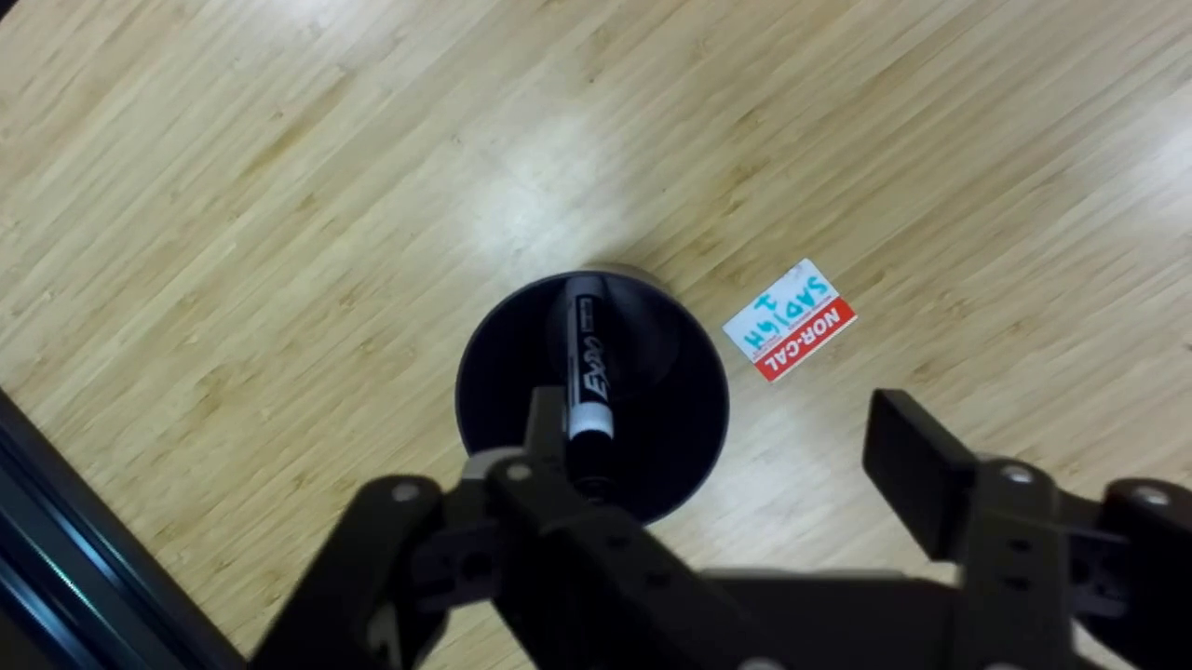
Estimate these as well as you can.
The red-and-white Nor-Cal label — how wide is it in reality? 2.0 in.
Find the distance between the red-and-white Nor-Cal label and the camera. 12.7 in.
